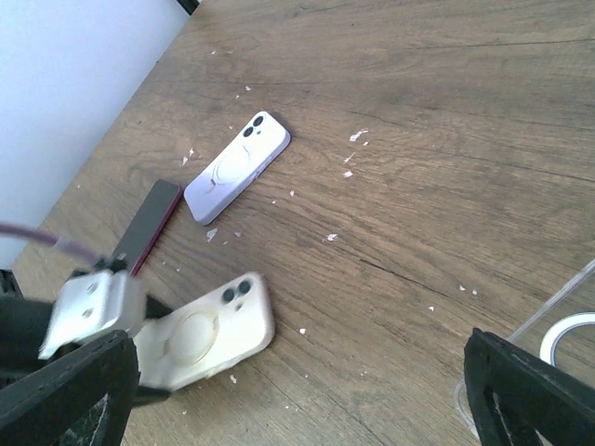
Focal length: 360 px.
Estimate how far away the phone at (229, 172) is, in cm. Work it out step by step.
Physical size ~ 15.1 cm
Endpoints: (191, 213), (278, 122)
Size in pixels = sqrt((278 - 191)**2 + (213 - 122)**2) = 126 px
Distance from the camera = focal length * physical size / size in pixels = 360 * 15.1 / 126 = 43.1 cm
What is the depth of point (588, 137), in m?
0.248
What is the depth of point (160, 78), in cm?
73.9
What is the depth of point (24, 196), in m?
0.750
